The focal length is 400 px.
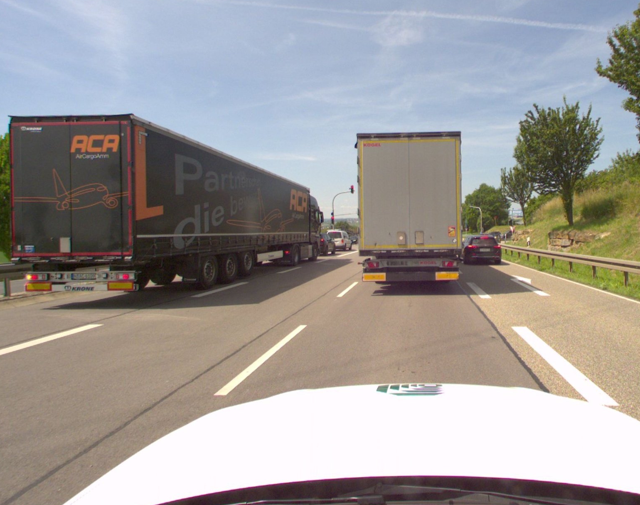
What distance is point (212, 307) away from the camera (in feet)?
30.2

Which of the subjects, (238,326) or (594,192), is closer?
(238,326)

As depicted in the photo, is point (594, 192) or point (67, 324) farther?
point (594, 192)

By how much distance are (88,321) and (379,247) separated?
594 centimetres

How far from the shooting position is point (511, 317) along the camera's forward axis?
261 inches

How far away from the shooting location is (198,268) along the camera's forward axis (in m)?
11.7

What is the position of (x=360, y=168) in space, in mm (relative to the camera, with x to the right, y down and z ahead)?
(1033, -2025, 9738)

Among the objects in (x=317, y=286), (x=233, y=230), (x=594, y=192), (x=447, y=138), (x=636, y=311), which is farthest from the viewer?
(x=594, y=192)

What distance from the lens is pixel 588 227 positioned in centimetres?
1879

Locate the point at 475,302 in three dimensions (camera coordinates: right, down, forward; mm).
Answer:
(3371, 1081, 8304)

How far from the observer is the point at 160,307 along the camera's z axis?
960 centimetres

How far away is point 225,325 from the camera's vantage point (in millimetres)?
7319

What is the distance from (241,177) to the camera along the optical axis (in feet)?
46.1

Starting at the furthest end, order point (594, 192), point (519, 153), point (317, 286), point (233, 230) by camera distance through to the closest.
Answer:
point (594, 192) > point (519, 153) > point (233, 230) > point (317, 286)

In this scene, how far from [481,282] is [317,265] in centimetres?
950

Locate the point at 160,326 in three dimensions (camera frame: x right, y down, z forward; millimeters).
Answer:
(-2577, 1212, 7606)

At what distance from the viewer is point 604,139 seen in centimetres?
1841

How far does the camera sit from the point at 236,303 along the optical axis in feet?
31.4

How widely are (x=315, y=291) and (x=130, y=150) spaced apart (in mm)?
5167

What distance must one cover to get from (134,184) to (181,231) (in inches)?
72.7

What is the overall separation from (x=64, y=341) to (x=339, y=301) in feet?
15.6

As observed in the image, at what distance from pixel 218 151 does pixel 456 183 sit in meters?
7.11
